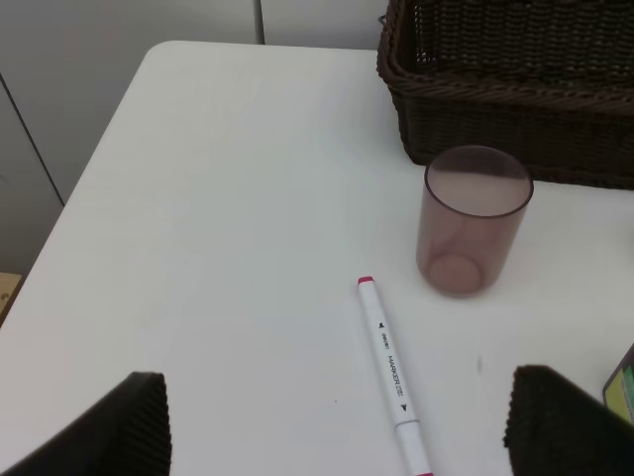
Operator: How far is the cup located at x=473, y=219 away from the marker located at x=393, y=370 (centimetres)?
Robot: Around 10.1 cm, point to point.
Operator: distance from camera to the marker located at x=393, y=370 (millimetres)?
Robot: Roughly 360 mm from the viewpoint.
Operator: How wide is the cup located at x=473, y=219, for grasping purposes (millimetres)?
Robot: Best guess: 59 mm.
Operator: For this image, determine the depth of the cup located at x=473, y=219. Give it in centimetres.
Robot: Its depth is about 34.2 cm.
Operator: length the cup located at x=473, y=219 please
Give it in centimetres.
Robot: Around 10.0 cm long.
